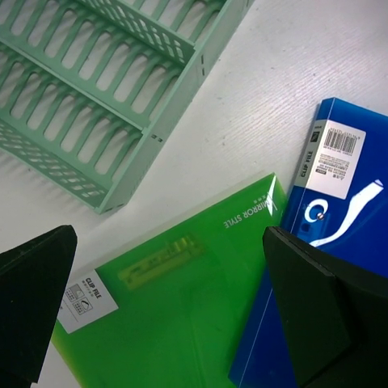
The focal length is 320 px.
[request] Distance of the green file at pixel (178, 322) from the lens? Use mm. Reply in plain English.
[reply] From the viewpoint of this photo, the green file at pixel (178, 322) is 348 millimetres away.
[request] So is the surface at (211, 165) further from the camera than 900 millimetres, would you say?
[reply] No.
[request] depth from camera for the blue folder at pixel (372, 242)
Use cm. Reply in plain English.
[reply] The depth of the blue folder at pixel (372, 242) is 32.1 centimetres.
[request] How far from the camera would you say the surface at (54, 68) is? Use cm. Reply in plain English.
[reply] In this image, the depth of the surface at (54, 68) is roughly 34.2 centimetres.
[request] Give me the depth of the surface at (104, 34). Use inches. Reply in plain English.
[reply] The surface at (104, 34) appears at a camera distance of 13.3 inches.
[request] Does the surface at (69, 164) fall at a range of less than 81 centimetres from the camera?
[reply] Yes.
